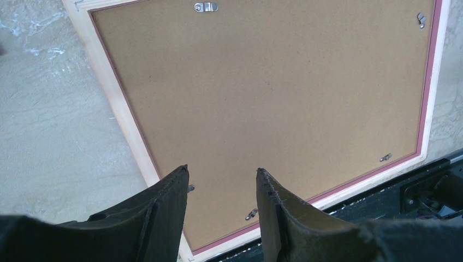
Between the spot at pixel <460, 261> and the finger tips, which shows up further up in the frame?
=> In the frame, the finger tips appear further up.
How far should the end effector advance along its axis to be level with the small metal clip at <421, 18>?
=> About 252 mm along the axis.
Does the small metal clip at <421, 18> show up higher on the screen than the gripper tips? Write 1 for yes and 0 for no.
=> 1.
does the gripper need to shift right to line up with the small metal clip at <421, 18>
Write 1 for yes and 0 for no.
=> 1
